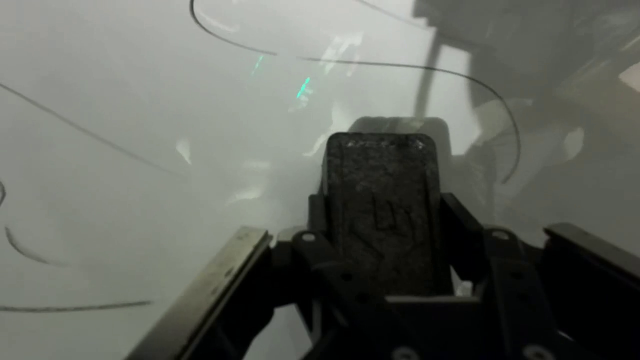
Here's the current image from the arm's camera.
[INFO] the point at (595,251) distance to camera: 4.4 inches.
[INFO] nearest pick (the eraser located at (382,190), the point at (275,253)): The point at (275,253).
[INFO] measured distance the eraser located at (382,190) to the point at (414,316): 2.8 inches.
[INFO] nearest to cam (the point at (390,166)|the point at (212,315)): The point at (212,315).
